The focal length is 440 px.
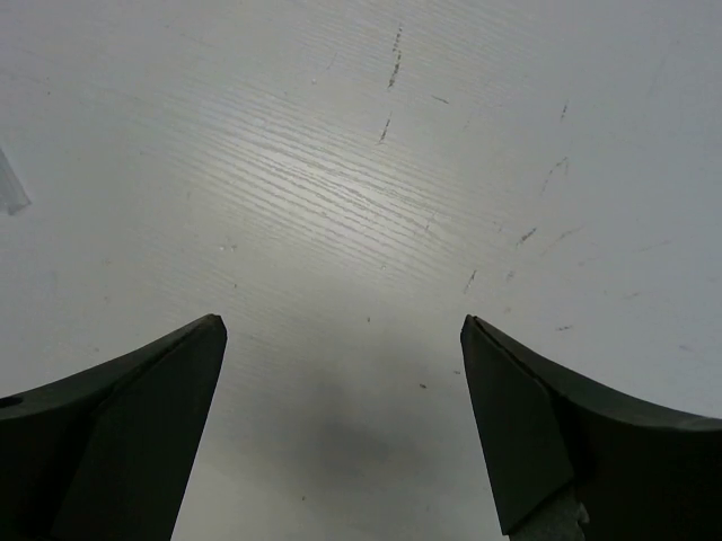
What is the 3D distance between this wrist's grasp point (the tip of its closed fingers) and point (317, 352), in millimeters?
119

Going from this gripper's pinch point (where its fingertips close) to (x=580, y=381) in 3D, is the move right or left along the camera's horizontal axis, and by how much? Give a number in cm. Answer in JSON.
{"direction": "right", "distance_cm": 5.2}

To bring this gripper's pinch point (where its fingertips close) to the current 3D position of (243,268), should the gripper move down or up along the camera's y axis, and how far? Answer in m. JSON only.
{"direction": "up", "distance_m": 0.022}

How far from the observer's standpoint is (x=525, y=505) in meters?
0.095

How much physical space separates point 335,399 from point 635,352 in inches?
7.28

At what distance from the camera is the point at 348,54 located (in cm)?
26.3

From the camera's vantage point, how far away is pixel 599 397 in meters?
0.083

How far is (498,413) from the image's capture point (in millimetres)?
113

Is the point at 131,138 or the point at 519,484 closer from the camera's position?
the point at 519,484

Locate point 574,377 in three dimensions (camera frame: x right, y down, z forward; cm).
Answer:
(4.6, 2.1, 9.4)

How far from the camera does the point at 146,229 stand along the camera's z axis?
262 millimetres

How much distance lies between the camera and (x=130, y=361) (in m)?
0.101

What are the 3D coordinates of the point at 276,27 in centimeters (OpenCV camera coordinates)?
(-5.1, -15.0, 26.3)

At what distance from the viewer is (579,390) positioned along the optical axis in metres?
0.086

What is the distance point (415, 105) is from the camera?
0.867ft

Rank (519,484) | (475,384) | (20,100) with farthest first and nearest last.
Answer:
(20,100) → (475,384) → (519,484)

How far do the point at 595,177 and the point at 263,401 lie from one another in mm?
242

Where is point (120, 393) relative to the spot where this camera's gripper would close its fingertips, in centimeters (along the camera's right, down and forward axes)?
(-4.1, 0.6, -6.4)

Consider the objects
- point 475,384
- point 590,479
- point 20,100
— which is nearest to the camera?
point 590,479

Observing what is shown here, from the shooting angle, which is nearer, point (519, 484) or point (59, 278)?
point (519, 484)

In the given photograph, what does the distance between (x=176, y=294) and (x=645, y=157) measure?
0.971 ft

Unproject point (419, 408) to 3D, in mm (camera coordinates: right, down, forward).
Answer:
(35, 79, 265)

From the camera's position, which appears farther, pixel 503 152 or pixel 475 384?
pixel 503 152

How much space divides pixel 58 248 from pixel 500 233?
0.869 feet

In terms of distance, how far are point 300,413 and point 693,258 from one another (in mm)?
257

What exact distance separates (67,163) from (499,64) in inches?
10.48

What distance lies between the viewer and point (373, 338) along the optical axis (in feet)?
0.867
